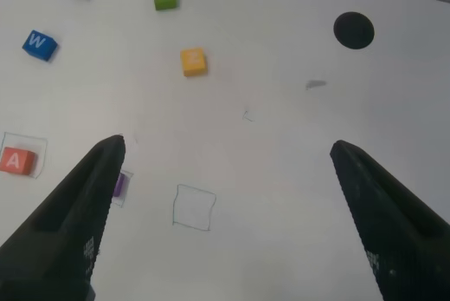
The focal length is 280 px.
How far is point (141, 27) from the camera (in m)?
0.388
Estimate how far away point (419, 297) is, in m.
0.071
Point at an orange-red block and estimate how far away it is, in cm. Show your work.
Pixel: (18, 159)
Edge pixels: (2, 158), (32, 164)
Apparent span = sqrt((32 - 2)^2 + (164 - 158)^2) = 31 px
Real span ≈ 3.5 cm
Depth = focal length * real span / apparent span = 280 * 3.5 / 31 = 31.6 cm
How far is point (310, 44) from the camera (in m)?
0.393
